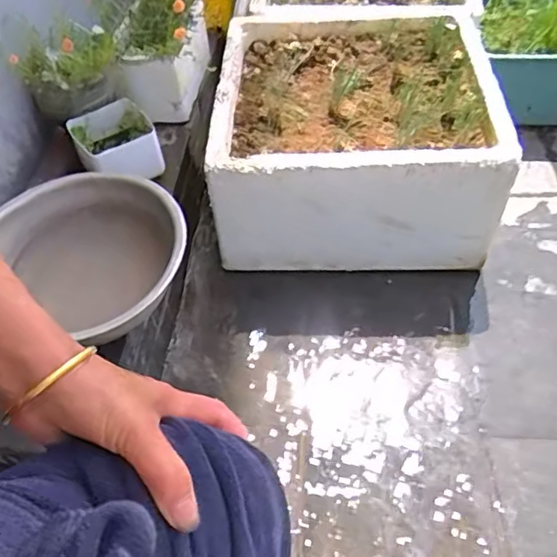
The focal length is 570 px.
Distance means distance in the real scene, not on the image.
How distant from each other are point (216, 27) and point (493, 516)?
4.310 feet

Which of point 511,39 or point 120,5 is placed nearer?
point 120,5

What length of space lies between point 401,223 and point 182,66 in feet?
1.770

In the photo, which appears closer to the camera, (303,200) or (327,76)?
(303,200)

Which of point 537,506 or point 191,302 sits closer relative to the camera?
point 537,506

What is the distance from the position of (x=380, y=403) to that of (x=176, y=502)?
2.551ft

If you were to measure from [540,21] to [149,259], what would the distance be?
104.5 centimetres

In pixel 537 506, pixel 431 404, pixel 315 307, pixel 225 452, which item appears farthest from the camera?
pixel 315 307

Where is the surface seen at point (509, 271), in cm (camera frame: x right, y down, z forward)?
(45.9, -1.4, 116.3)

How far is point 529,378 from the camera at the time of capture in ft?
3.390

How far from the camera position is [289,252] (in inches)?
45.65

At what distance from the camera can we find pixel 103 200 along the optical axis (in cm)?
102.1

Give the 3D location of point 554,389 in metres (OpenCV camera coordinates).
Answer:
(0.473, 0.191, 1.014)

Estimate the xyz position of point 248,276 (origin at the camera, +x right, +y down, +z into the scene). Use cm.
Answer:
(-6.5, -0.5, 122.4)

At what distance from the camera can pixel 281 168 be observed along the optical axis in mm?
1001

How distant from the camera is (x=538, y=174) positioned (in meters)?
1.291

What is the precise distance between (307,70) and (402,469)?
835 millimetres

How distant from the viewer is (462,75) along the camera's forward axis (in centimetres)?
110.2

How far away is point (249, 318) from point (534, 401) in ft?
1.779

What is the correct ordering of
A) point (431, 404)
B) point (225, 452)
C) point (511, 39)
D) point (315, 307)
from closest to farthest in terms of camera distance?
point (225, 452) < point (431, 404) < point (315, 307) < point (511, 39)

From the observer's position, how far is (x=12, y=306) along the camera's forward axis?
0.291 m

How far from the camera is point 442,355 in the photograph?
3.528ft

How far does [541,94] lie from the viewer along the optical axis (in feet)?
4.279
